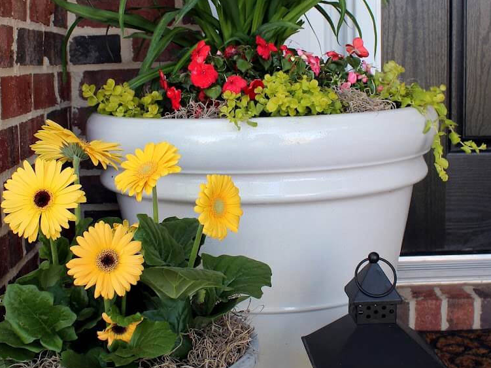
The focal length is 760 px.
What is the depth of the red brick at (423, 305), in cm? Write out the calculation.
Opposite edges: (425, 286), (425, 331)
True size ≈ 12.0 cm
Apparent size = 331 − 286 = 45 px
Distance = focal length × true size ÷ apparent size = 760 × 12.0 ÷ 45 = 202.7 cm
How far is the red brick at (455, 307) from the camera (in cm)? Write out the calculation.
Opposite edges: (456, 284), (455, 329)
True size ≈ 12.1 cm
Apparent size = √((456 − 455)² + (329 − 284)²) = 45 px
Distance = focal length × true size ÷ apparent size = 760 × 12.1 ÷ 45 = 204.4 cm
